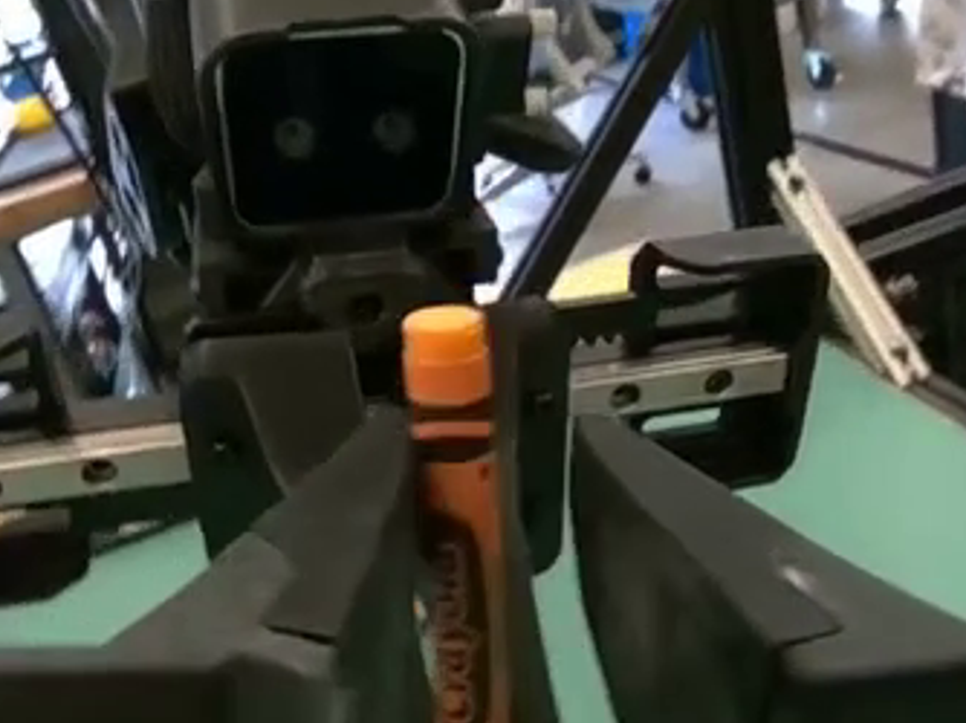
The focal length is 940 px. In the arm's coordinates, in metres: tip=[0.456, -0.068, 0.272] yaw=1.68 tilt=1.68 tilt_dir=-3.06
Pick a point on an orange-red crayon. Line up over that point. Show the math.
Orange-red crayon: pixel (443, 331)
Going straight down, the gripper lands at: (491, 460)
Offset right in the picture ≈ -0.001 m
Offset up in the picture ≈ -0.006 m (as if seen from straight overhead; perspective puts the point's pixel above the landing spot)
Picture right, in the arm's axes = (cos(yaw), sin(yaw)) = (cos(1.68), sin(1.68)) = (-0.109, 0.994)
Picture up, in the arm's axes = (-sin(yaw), cos(yaw)) = (-0.994, -0.109)
Move = offset right × picture right + offset up × picture up = -0.001 × (-0.109, 0.994) + (-0.006) × (-0.994, -0.109) = (0.006, 0.000) m
New position = tip + move = (0.456, -0.068) + (0.006, 0.000) = (0.462, -0.068) m
Length of the move = √(0.006² + 0.000²) = 0.006 m
Lined up already (within 0.02 m)? 0.006 < 0.02, so yes
